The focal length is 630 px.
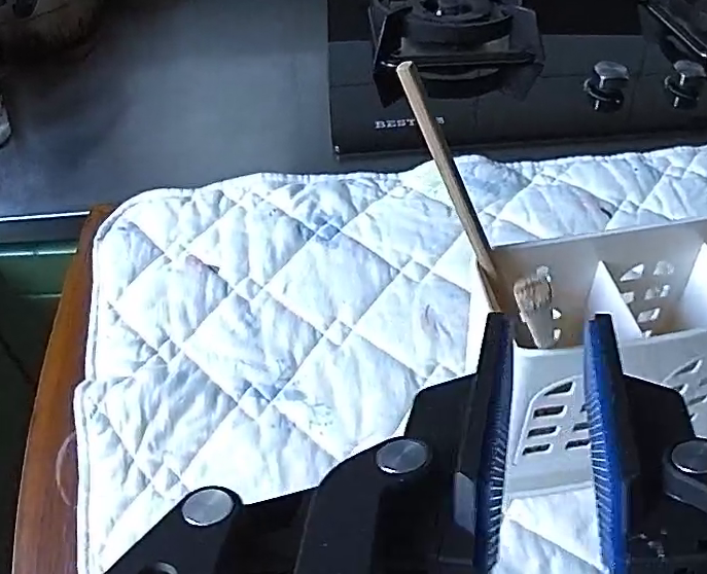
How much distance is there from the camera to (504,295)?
0.274m

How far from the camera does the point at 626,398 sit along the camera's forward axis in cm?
9.1

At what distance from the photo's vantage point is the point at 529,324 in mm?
289

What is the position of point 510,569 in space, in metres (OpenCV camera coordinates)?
(0.072, 0.151, 0.306)

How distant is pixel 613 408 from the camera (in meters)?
0.089

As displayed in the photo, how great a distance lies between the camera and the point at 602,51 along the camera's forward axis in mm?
727

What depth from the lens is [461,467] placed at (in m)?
0.082

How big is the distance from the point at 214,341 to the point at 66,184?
0.284 meters

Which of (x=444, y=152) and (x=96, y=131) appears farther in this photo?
(x=96, y=131)

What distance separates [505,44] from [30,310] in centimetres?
63.8

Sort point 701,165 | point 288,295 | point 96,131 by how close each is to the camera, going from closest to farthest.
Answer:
1. point 288,295
2. point 701,165
3. point 96,131

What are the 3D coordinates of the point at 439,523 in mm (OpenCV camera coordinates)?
(9, 30, 78)

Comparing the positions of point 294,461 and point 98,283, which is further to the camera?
point 98,283

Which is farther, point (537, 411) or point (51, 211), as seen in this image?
point (51, 211)

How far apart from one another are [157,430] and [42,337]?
39.4 centimetres

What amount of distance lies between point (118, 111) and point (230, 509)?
679 millimetres

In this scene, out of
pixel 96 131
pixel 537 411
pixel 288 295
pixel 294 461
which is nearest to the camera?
pixel 537 411

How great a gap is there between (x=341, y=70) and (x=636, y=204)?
0.377 m

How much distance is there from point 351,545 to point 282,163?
54.7 centimetres

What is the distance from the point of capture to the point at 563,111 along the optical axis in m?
0.637

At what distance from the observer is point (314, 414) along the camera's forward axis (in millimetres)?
385

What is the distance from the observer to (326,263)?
468 millimetres

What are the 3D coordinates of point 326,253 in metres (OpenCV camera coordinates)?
(-0.020, -0.024, 0.475)
